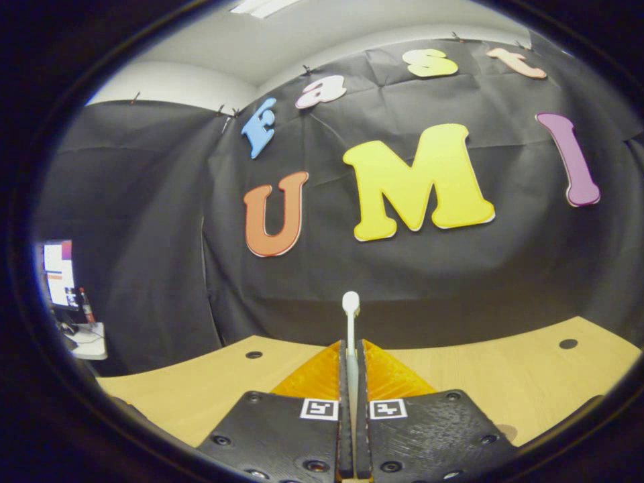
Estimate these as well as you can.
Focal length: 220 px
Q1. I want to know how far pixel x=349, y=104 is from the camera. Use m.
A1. About 0.657 metres

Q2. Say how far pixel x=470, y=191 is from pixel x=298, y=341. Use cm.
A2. About 74.5 centimetres

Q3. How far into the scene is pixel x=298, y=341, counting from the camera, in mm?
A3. About 683 millimetres

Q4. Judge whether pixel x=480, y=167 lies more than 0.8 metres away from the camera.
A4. No

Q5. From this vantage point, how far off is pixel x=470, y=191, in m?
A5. About 0.417 metres

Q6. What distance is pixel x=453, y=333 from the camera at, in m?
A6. About 0.427 metres

